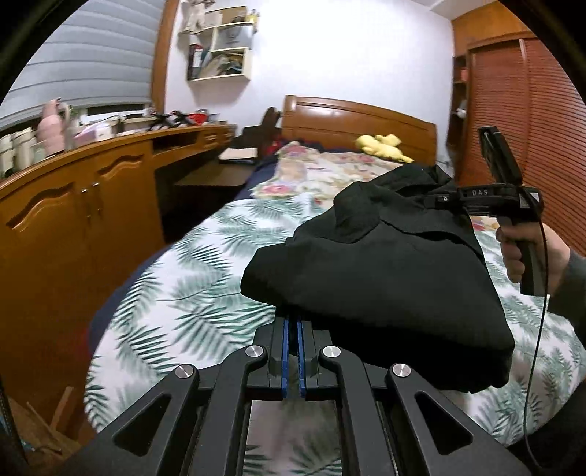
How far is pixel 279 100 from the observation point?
177.3 centimetres

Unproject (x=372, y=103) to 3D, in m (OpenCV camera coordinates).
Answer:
(0.740, -1.279, 1.677)

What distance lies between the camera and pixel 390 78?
152.7 cm

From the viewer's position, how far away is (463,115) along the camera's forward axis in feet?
4.591

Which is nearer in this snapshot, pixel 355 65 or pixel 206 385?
pixel 206 385

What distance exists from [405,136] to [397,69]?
67.7 centimetres

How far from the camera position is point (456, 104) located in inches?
58.04

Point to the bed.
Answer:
(205, 293)

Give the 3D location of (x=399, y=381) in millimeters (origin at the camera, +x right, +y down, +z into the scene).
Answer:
(35, 44, 59)

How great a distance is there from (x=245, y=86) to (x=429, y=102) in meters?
1.741

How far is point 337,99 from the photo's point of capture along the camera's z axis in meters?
1.699

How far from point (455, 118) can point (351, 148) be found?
46.84 inches

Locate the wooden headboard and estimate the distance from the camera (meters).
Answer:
(351, 117), 1.733 meters

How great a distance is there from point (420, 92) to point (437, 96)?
7.67 inches

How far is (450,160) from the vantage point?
1798mm

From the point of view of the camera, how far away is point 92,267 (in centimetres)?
47.9

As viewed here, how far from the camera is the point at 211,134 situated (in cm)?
147.7

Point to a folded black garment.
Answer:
(381, 271)

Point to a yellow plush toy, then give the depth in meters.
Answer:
(381, 146), 1.682 meters

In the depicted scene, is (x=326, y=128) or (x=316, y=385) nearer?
(x=316, y=385)

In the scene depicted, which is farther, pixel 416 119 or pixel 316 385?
pixel 416 119

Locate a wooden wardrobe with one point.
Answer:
[541,109]
